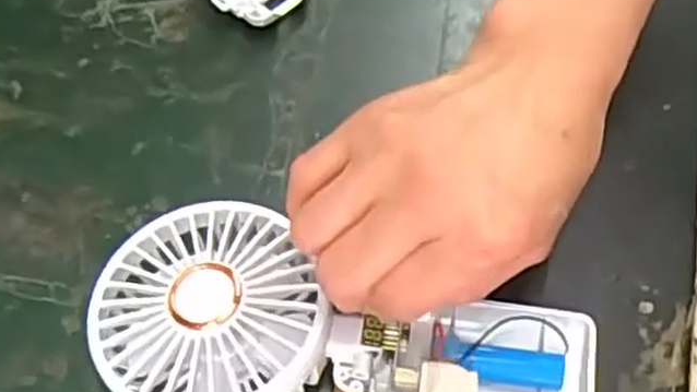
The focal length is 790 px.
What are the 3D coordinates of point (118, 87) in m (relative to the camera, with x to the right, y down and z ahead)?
(-0.110, -0.052, 0.382)

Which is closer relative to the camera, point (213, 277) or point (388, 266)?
point (388, 266)

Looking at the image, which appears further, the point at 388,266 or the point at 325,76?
the point at 325,76

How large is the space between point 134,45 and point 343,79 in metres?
0.106

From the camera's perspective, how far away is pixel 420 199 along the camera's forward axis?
243mm

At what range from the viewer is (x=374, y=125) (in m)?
0.255

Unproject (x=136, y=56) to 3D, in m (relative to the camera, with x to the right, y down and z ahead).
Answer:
(-0.104, -0.069, 0.391)

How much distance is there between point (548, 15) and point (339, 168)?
87 millimetres

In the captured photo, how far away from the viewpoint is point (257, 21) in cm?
38.4

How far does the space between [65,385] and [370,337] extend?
0.130 m

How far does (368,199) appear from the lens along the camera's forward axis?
25.1cm

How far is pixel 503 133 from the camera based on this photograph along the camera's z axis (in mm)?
248

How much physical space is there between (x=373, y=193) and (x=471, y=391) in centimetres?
7.6

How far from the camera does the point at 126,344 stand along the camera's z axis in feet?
0.919

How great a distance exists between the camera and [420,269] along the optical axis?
248mm

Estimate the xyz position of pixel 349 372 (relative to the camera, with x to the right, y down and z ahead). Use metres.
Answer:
(0.000, 0.065, 0.288)

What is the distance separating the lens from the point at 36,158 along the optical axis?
0.366m

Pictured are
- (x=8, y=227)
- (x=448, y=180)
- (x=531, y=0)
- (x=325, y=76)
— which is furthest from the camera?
(x=325, y=76)

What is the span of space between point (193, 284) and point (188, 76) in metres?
0.136

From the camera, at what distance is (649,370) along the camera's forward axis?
1.063 ft

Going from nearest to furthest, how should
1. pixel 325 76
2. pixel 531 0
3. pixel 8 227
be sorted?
pixel 531 0, pixel 8 227, pixel 325 76

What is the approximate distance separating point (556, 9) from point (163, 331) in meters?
0.175

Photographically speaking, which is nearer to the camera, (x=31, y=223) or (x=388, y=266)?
(x=388, y=266)
